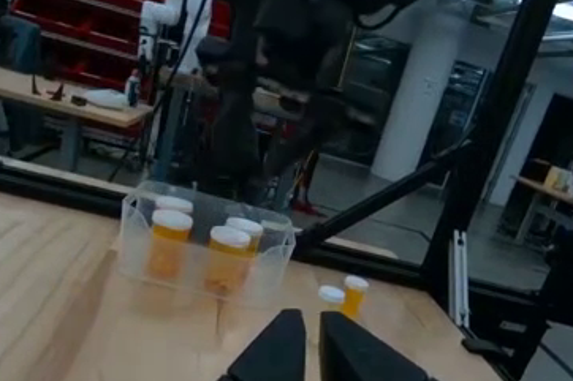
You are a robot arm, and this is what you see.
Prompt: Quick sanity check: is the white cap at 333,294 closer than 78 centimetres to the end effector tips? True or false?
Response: true

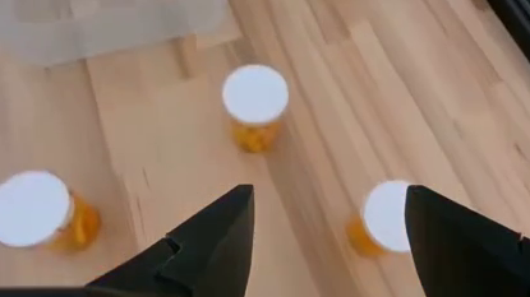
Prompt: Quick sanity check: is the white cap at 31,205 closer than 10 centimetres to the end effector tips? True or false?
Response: false

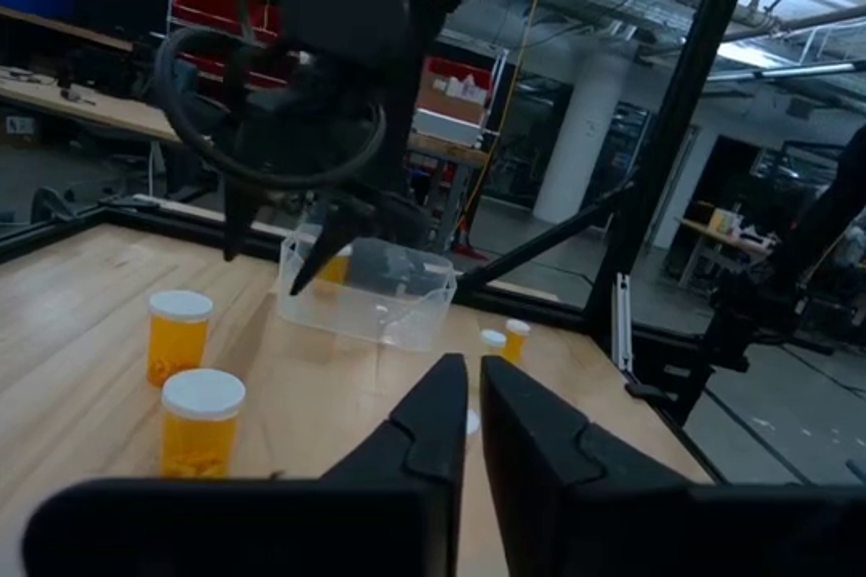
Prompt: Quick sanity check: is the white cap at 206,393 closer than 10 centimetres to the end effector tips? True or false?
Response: false

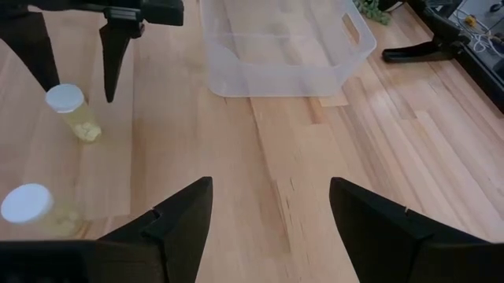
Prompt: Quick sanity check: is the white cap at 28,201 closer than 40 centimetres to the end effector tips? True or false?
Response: true

